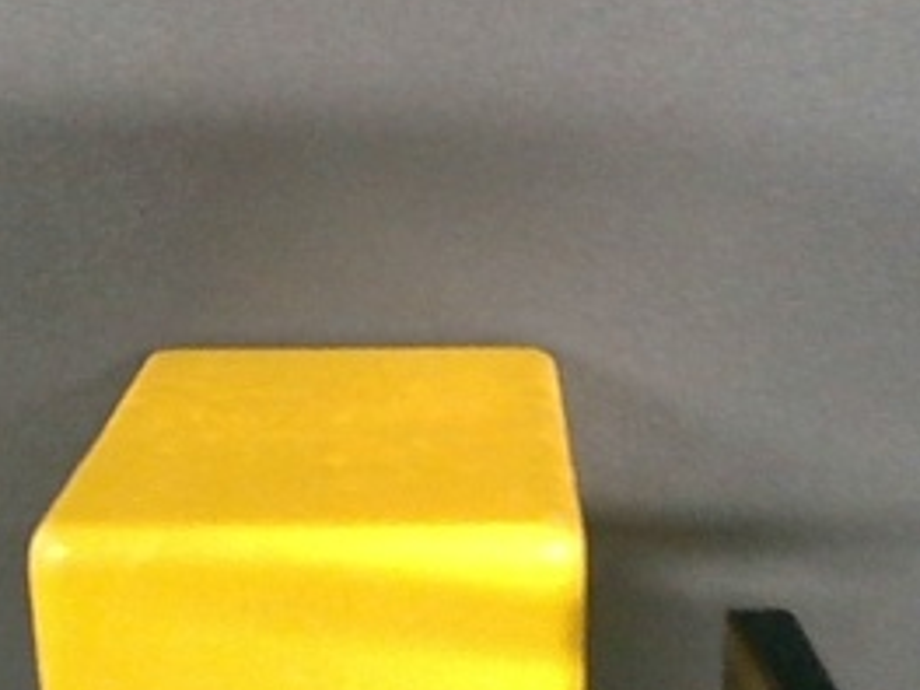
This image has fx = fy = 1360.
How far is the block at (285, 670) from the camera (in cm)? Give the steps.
True size: about 4.9 cm
Endpoints: (36, 670), (585, 670)
Size in the image = 585 - 36 = 549 px
Distance = focal length * true size / size in the image = 1360 * 4.9 / 549 = 12.1 cm
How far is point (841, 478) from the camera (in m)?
0.169
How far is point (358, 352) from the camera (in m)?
0.164
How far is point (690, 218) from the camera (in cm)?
16.3
